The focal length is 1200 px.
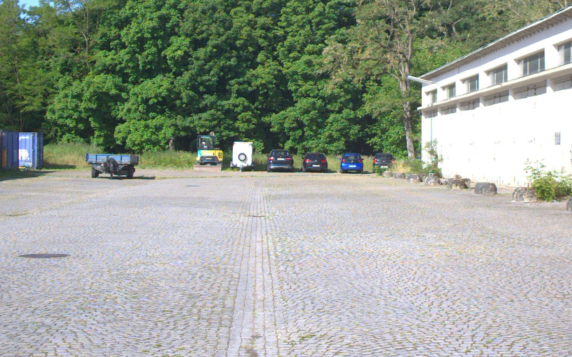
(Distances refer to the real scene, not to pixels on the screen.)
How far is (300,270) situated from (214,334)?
17.7 ft

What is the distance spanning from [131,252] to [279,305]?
5.95 m

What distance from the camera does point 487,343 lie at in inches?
372

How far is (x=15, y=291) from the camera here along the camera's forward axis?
1251 centimetres

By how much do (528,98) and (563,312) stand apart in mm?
34407

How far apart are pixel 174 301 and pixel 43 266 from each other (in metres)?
3.84

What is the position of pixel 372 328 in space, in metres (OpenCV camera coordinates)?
(0.75, 1.29, 10.34)

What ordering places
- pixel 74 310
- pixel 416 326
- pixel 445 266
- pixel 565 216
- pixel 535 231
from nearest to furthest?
1. pixel 416 326
2. pixel 74 310
3. pixel 445 266
4. pixel 535 231
5. pixel 565 216

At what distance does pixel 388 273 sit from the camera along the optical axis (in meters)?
14.8

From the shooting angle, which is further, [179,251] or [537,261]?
[179,251]

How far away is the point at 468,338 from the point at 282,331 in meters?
1.69

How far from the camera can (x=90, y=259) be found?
1634cm

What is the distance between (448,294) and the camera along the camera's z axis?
12490 millimetres

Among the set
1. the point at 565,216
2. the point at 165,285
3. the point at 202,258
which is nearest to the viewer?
the point at 165,285

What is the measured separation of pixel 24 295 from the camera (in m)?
12.1

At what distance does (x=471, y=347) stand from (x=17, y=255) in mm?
9336

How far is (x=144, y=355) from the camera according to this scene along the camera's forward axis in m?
8.84

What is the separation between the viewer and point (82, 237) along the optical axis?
20.5 m

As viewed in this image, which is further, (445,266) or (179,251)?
(179,251)

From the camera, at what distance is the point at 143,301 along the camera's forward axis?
1186cm

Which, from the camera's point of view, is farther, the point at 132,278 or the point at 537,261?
the point at 537,261

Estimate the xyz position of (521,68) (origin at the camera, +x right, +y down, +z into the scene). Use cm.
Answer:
(884, -412, 4508)

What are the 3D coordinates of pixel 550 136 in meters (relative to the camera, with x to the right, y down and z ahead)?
(9.02, -1.41, 40.89)
